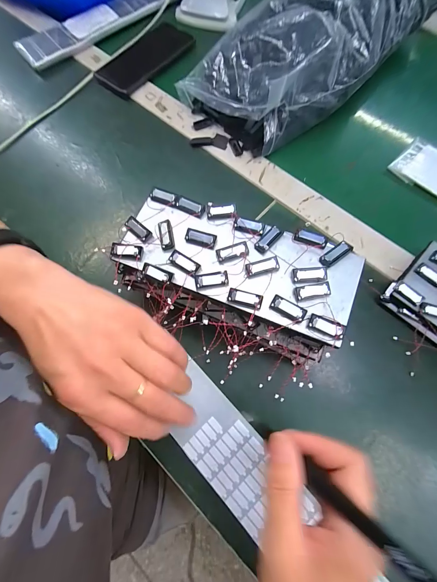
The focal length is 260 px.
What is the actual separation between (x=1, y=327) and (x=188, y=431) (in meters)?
0.221

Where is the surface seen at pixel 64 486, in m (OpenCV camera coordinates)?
(-0.125, 0.159, 0.212)

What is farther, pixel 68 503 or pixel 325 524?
pixel 68 503

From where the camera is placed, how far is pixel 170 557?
79.9cm

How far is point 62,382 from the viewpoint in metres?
0.159

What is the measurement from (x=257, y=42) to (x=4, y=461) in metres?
0.506

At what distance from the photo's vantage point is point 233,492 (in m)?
0.238

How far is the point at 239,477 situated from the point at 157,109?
0.473 metres

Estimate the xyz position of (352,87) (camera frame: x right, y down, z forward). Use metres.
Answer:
(0.174, -0.266, 0.341)

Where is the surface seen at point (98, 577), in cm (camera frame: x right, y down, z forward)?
(-10.1, 24.1, 21.9)

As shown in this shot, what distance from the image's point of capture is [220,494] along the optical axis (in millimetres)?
238

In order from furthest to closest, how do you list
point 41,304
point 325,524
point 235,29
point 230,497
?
point 235,29, point 230,497, point 41,304, point 325,524

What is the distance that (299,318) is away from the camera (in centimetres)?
20.1

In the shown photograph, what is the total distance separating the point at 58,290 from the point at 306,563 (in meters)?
0.226

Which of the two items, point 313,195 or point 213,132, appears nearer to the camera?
point 313,195

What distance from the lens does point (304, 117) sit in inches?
13.51

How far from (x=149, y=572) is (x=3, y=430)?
0.954 metres

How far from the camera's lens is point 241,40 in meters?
0.341

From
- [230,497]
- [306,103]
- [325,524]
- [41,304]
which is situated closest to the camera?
[325,524]

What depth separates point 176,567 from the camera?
79.0cm

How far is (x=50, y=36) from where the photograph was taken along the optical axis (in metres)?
0.424

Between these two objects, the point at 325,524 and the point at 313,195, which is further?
the point at 313,195

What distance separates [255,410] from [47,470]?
179mm
